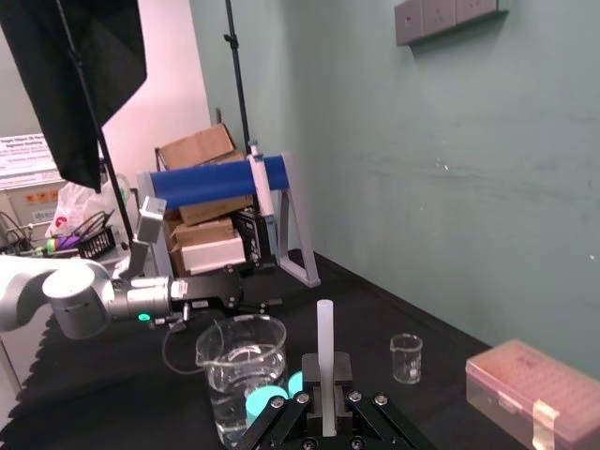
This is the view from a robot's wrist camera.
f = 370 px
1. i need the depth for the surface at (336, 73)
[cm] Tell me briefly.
Looks like 117.5 centimeters.
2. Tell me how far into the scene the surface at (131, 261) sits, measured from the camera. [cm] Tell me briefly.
Looks like 45.0 centimeters.
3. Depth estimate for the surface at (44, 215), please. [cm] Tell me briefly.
167.0 centimeters, roughly.
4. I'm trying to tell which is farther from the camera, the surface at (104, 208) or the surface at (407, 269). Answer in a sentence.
The more distant is the surface at (104, 208).
